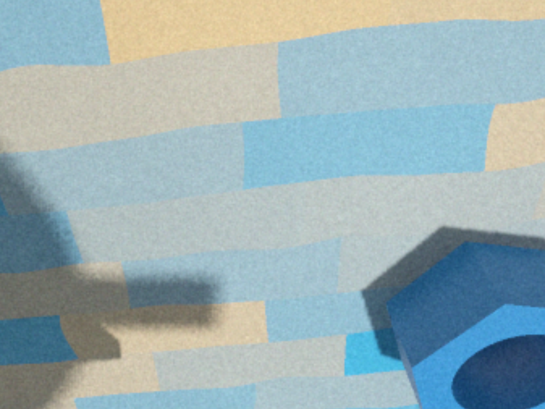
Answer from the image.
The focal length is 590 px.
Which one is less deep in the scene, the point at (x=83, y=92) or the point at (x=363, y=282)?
the point at (x=83, y=92)
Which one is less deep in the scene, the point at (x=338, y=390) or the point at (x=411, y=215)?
the point at (x=411, y=215)
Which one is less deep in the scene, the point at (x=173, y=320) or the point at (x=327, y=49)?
the point at (x=327, y=49)
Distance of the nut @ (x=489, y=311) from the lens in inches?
~3.8 inches
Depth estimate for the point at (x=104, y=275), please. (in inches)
~4.1 inches
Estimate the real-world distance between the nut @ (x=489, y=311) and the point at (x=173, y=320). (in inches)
~2.2 inches
